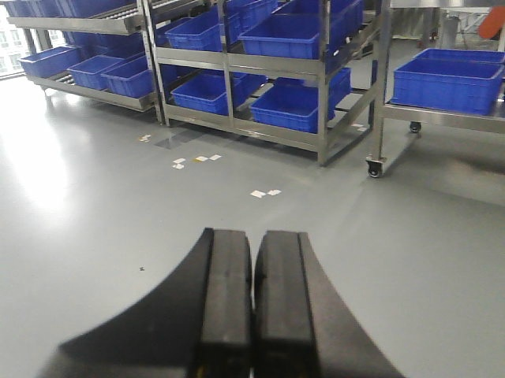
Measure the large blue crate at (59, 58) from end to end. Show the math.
Physical size ≈ 49.8 cm
Opposite edges: (25, 71), (79, 52)
Apparent size = √((79 − 25)² + (71 − 52)²) = 57 px
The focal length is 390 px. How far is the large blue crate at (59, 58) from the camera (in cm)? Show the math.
Depth = focal length × physical size / apparent size = 390 × 49.8 / 57 = 340.7 cm
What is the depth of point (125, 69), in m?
2.963
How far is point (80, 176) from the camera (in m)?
2.176
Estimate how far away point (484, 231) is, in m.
1.516
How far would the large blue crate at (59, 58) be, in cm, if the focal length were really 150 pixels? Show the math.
Depth = focal length × physical size / apparent size = 150 × 49.8 / 57 = 131.1 cm
